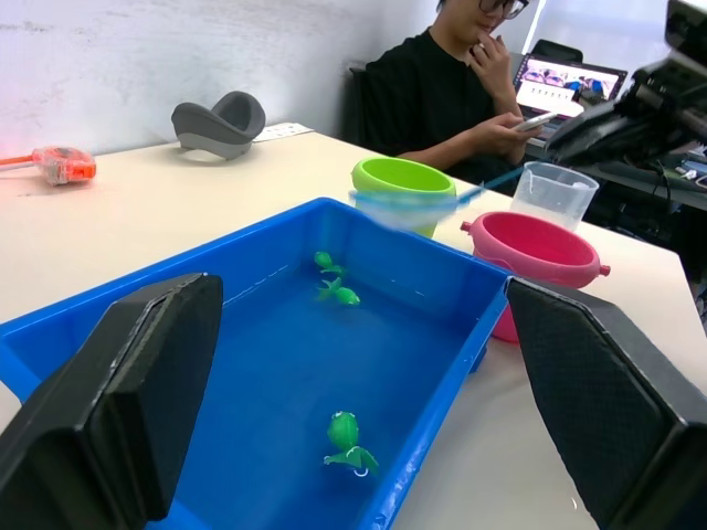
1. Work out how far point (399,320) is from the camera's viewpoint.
13.8 in or so.
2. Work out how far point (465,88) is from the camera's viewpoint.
39.6 in or so.
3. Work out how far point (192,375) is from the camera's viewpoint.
3.0 in or so.
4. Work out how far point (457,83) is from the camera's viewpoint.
39.4 in or so.
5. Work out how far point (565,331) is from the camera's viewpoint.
2.9 in or so.
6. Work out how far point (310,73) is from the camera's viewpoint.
36.0 in or so.
